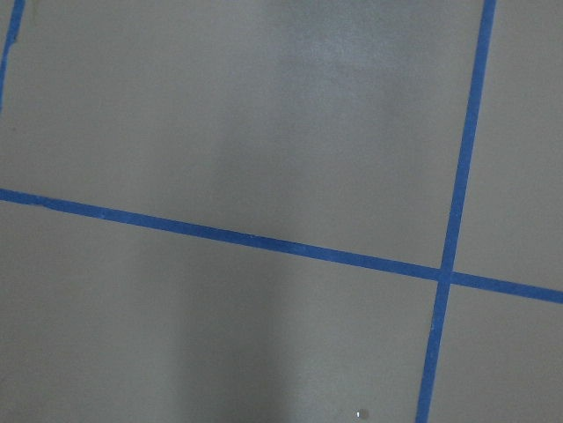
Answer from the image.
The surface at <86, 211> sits 0.347 metres from the camera.
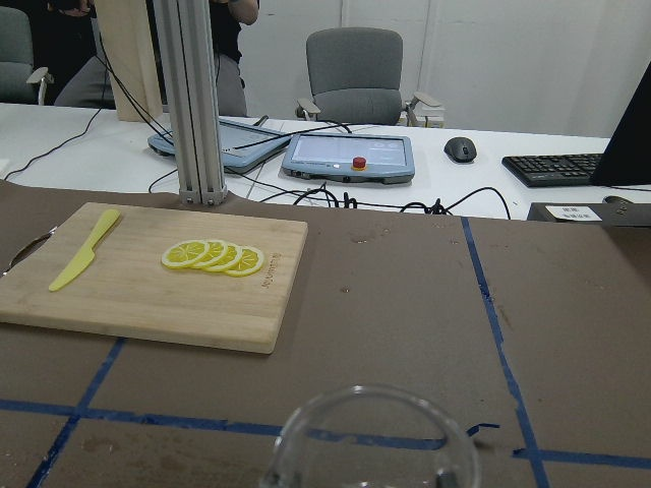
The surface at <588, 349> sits 0.501 metres from the camera.
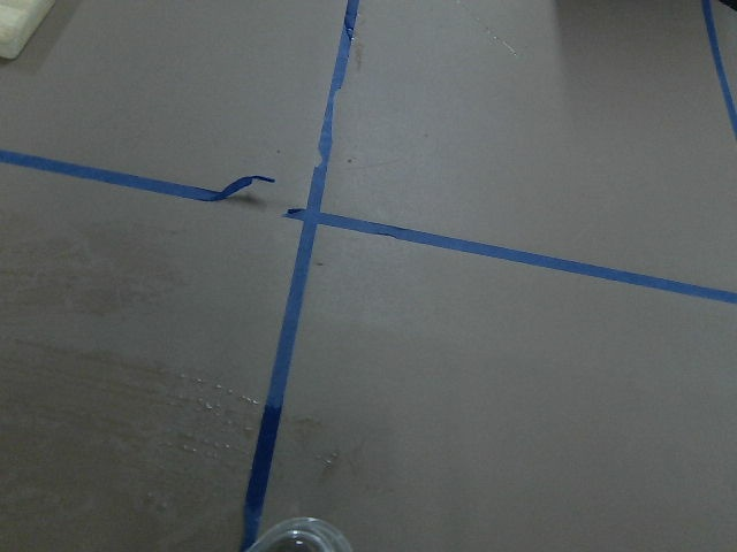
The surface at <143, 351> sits 0.320 metres from the camera.
